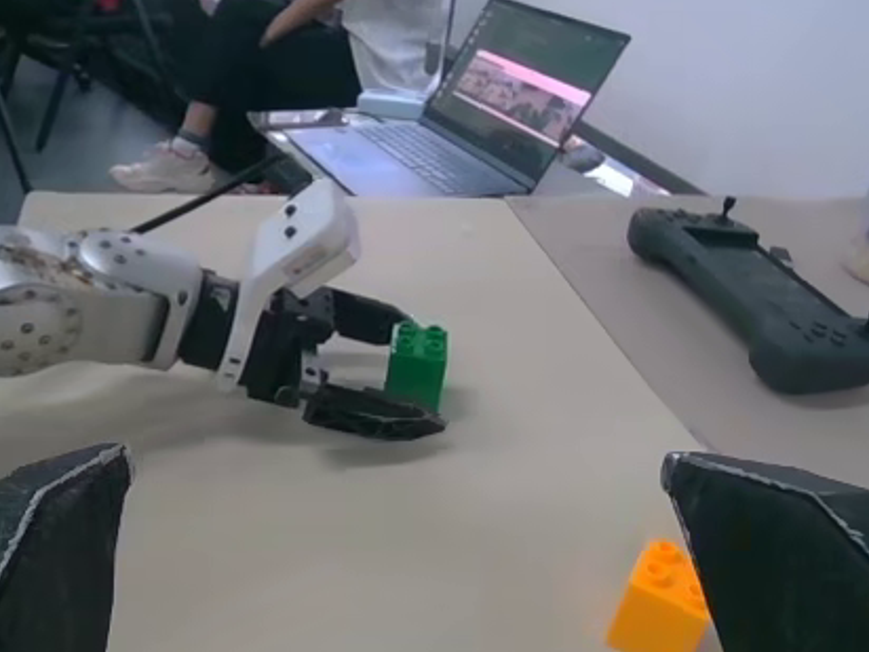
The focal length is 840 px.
In reality, the green cube at pixel (414, 361) is 1.2 inches wide.
Of the yellow cube at pixel (663, 604) and the laptop at pixel (484, 98), the one in front from the camera's view is the yellow cube.
Physically, the green cube at pixel (414, 361) is about 1.7 inches in length.
